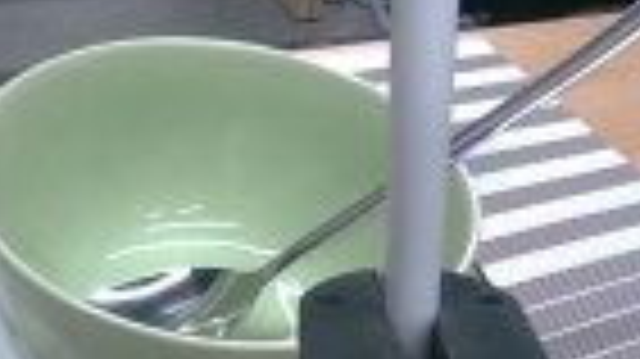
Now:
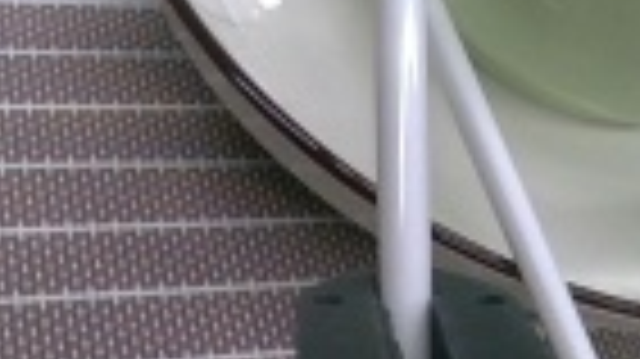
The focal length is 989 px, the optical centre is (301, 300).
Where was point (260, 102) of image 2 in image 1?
out of view
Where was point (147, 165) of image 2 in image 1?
out of view
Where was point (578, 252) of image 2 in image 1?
out of view
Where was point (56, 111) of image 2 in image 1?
out of view
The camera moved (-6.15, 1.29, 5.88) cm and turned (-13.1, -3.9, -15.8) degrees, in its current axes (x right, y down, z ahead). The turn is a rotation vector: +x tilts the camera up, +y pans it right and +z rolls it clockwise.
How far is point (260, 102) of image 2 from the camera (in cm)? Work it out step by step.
Same point in image 1: out of view, so can't triangulate
Depth ≈ 14.3 cm
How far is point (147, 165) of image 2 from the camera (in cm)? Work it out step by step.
Same point in image 1: out of view, so can't triangulate
Depth ≈ 17.1 cm
